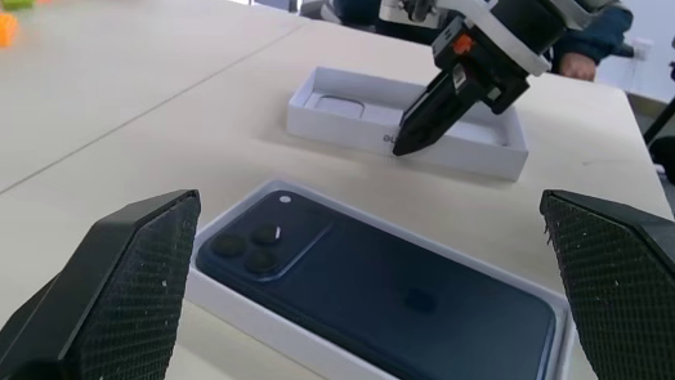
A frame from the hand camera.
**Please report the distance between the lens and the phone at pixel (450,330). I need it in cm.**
Maybe 21.6 cm.

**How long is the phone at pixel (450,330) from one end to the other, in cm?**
Probably 15.5 cm.

